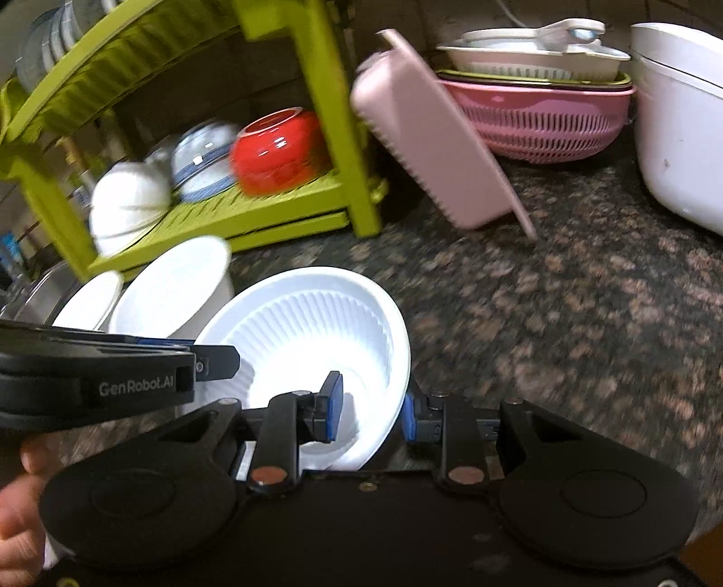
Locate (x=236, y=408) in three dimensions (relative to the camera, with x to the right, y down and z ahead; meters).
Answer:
(-0.036, 0.031, 0.083)

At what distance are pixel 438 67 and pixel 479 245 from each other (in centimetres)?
34.8

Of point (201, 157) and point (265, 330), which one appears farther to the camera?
point (201, 157)

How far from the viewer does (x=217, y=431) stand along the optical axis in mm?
69

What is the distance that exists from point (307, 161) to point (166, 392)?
25.9cm

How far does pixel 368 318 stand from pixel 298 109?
26.1 centimetres

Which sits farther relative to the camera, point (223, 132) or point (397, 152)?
point (223, 132)

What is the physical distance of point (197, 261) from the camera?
27.9cm

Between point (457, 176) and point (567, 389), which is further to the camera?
point (457, 176)

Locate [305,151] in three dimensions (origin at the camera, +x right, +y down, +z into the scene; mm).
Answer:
(-60, -135, 290)

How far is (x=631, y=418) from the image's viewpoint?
13.9 centimetres

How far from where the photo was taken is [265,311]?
0.585 ft

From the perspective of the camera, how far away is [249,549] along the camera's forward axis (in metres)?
0.038

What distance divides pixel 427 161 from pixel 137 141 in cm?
53.4

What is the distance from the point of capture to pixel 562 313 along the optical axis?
0.667ft

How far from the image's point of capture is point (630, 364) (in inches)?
6.37

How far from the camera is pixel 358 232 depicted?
30.4cm

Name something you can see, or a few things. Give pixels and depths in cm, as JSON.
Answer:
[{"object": "pink colander", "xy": [542, 121], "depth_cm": 26.3}, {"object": "white ribbed bowl", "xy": [307, 325], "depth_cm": 18.1}]
